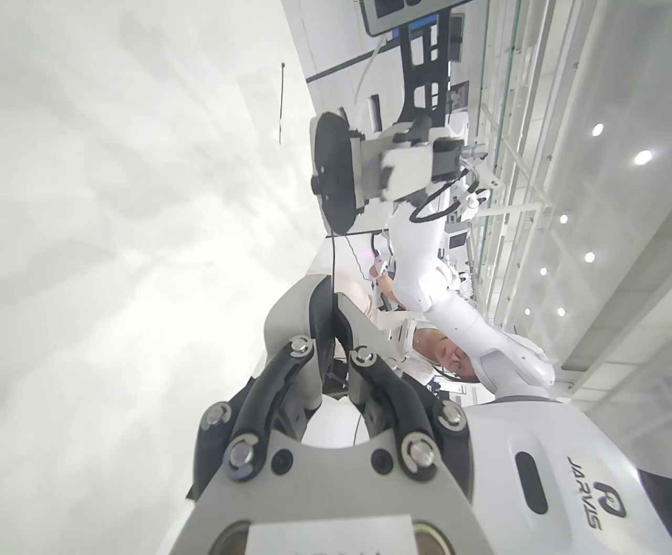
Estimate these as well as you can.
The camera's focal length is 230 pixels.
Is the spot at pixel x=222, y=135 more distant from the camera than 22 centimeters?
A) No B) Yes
B
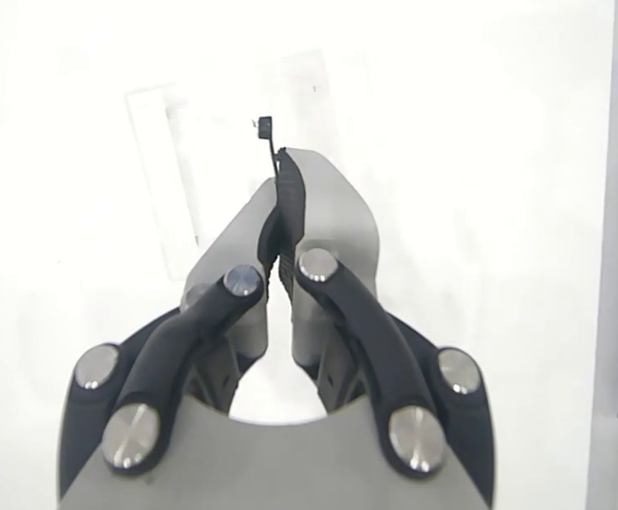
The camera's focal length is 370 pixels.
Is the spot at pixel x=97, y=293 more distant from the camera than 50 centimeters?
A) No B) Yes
A
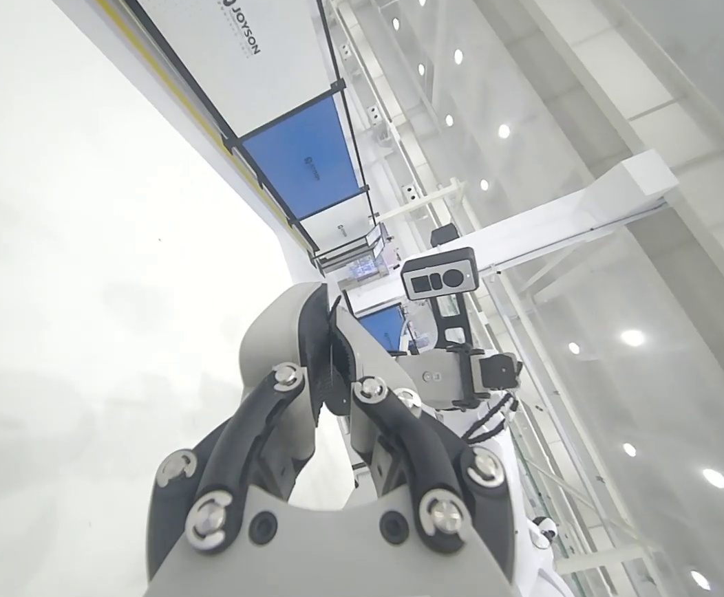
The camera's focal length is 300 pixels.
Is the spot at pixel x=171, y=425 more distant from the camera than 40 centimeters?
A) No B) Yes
A
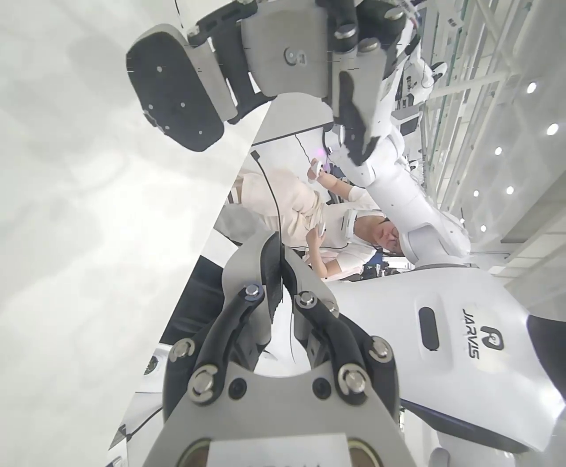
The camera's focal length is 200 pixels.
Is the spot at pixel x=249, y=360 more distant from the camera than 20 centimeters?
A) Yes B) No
B
